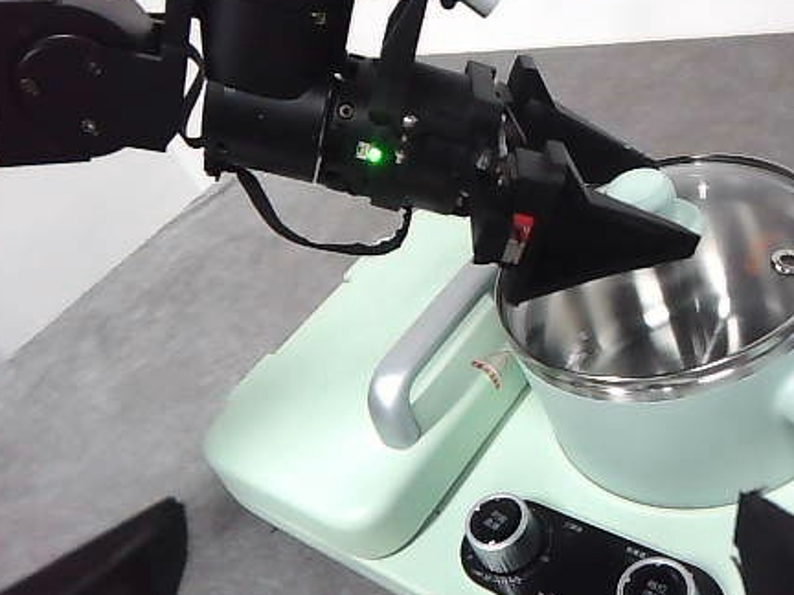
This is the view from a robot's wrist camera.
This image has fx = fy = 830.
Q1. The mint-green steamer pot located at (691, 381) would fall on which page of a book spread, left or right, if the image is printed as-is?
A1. right

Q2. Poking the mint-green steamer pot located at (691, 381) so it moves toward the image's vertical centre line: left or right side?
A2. right

